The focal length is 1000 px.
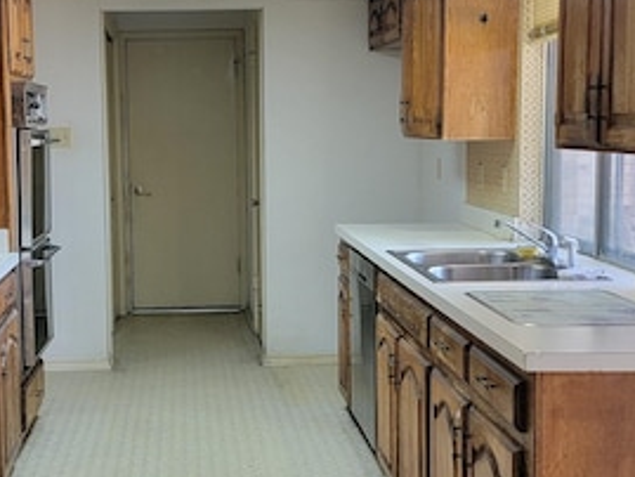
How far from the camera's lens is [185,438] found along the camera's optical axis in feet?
14.3

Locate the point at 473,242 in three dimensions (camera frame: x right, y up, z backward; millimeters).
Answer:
(630, -13, -4189)

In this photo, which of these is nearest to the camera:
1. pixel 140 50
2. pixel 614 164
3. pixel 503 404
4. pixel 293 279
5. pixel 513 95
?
pixel 503 404

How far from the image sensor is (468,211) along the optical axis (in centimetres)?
478

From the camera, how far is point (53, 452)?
4.14 metres

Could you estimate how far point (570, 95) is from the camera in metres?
2.62

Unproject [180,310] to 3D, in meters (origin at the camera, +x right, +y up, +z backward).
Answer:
(-0.98, -0.52, -7.12)

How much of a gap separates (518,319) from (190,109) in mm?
4687

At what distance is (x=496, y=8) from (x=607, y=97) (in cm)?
182

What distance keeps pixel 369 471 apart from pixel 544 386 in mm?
1887

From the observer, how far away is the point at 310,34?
17.9 feet

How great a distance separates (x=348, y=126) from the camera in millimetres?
5552

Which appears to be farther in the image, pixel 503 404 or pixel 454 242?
pixel 454 242

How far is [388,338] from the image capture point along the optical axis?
361 cm

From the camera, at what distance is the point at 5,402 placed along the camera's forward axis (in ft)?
12.0

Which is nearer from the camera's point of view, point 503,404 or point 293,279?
point 503,404

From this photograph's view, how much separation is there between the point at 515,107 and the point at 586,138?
5.47ft

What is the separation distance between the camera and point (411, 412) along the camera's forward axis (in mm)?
3295

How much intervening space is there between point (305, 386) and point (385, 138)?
144cm

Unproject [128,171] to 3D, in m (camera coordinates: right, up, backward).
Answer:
(-1.32, 0.47, -6.89)

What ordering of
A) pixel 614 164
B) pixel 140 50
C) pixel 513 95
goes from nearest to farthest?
pixel 614 164 → pixel 513 95 → pixel 140 50

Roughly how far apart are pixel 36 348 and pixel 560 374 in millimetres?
2858

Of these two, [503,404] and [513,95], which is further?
[513,95]
